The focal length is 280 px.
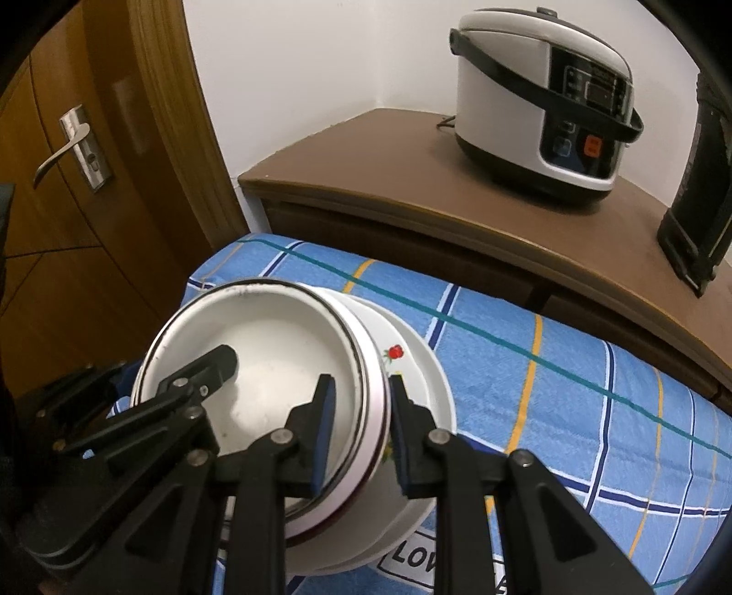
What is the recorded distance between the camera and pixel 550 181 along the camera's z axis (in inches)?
7.68

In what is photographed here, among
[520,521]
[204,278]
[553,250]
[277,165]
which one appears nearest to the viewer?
[520,521]

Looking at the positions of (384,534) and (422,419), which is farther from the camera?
(384,534)

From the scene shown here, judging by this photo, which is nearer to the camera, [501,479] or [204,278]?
[501,479]

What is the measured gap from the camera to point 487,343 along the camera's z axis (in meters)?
0.190

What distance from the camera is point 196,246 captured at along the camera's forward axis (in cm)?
34.7

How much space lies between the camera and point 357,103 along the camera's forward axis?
0.438 meters

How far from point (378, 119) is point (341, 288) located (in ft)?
1.273

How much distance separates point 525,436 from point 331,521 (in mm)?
142

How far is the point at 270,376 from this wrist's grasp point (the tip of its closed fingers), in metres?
0.047

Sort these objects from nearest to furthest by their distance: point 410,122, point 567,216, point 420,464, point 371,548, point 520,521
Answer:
point 520,521, point 420,464, point 371,548, point 567,216, point 410,122

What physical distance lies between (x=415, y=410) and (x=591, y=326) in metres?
0.230

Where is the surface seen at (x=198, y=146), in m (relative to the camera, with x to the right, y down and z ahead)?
(-0.177, -0.185, 0.236)

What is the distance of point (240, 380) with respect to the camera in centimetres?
14.0

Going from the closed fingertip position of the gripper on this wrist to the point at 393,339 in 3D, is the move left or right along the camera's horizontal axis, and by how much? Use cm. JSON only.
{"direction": "right", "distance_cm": 2.0}

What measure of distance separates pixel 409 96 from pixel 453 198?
41.3cm

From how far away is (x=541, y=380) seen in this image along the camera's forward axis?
0.547 feet

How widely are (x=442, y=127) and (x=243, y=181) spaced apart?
33.3cm

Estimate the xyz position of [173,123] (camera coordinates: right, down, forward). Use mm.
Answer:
(-191, -198, 195)

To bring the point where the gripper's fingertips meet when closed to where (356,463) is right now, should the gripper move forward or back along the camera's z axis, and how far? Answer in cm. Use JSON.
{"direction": "back", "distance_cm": 4.9}

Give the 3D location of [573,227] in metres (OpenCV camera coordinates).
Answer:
(0.209, -0.083, 0.203)

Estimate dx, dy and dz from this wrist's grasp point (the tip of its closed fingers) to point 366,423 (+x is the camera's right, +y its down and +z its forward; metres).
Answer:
(0.002, -0.001, -0.042)

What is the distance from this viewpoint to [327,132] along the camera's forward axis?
15.32 inches

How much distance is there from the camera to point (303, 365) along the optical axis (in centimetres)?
13.6

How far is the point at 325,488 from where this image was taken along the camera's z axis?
0.076 m

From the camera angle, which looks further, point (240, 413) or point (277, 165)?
point (277, 165)

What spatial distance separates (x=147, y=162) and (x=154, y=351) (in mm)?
307
